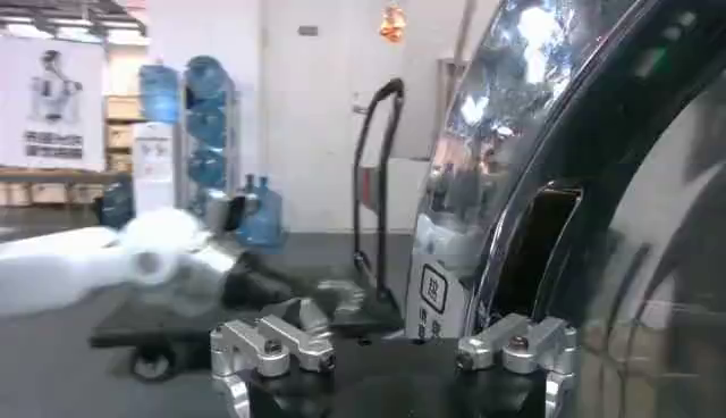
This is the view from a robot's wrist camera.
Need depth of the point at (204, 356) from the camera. Approximately 565 millimeters
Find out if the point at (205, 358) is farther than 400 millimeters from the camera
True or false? True
